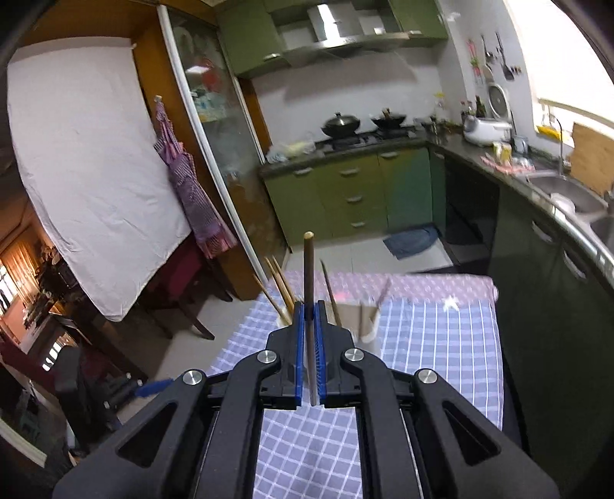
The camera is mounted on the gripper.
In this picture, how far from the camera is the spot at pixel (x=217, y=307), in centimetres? 182.9 centimetres
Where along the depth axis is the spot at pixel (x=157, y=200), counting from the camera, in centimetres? 108.6 centimetres
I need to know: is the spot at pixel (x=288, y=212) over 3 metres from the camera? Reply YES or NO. NO
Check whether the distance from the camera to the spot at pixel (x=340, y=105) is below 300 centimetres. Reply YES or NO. YES
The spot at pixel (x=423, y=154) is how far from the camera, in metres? 1.477 metres
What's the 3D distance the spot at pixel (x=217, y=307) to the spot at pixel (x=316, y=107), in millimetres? 1948 millimetres
